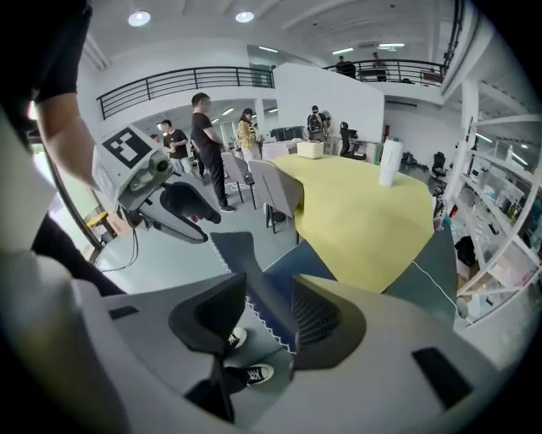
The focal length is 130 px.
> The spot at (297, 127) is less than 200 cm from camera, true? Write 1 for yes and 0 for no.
0
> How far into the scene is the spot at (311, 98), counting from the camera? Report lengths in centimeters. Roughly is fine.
Looks like 332 cm.
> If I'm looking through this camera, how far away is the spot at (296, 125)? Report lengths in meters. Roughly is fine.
Approximately 4.37 m.
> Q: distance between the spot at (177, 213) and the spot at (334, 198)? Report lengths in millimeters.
It comes to 569 mm.
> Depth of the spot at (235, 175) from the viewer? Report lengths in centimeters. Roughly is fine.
162 cm.
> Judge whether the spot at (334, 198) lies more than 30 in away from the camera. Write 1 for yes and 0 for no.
0
